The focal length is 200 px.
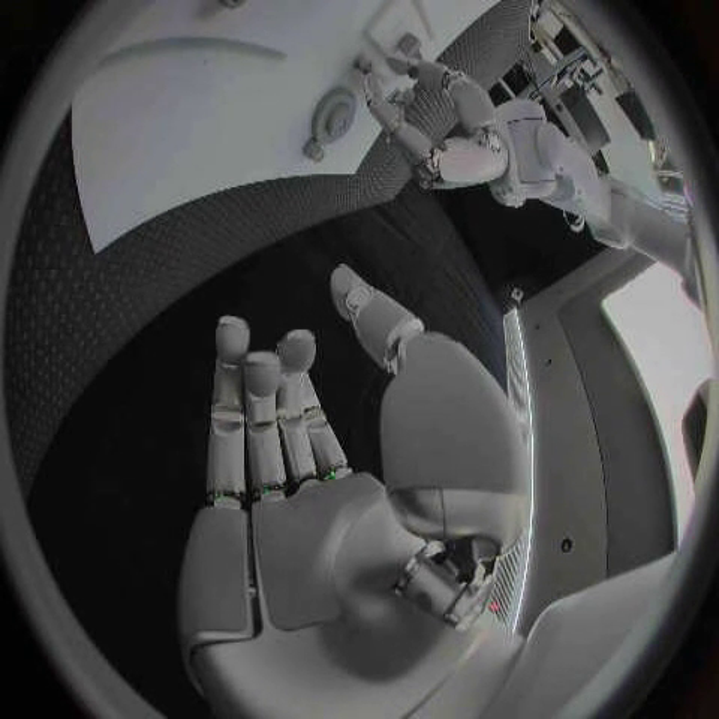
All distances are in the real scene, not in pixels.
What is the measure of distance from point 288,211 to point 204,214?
15.7 centimetres

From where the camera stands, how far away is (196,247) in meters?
0.177

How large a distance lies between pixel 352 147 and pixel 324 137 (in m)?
0.100

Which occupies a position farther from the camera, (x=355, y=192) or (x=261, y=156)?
(x=355, y=192)

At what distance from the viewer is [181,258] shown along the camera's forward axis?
0.165 m

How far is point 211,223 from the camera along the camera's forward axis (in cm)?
17.4

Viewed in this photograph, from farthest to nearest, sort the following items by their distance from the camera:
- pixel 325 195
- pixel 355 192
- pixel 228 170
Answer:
pixel 355 192
pixel 325 195
pixel 228 170

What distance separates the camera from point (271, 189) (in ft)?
0.710

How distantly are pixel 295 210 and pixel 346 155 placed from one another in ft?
0.373

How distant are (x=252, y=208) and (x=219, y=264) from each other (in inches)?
3.07

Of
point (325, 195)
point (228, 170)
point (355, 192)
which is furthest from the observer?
point (355, 192)

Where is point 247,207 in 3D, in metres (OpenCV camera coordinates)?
(-0.134, -0.153, 0.205)

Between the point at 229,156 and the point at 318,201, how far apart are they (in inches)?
9.39

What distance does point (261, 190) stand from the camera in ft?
0.666

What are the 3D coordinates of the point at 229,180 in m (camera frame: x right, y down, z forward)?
(-0.123, -0.141, 0.146)

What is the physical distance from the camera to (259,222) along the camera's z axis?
24.6 centimetres

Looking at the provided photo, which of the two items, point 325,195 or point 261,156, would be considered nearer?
point 261,156

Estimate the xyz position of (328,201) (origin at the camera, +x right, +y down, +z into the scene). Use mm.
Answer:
(-54, -264, 370)

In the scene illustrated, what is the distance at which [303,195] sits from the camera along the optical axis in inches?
11.18

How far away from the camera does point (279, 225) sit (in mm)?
293

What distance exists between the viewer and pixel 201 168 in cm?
10.9

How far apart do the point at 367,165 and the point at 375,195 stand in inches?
8.25
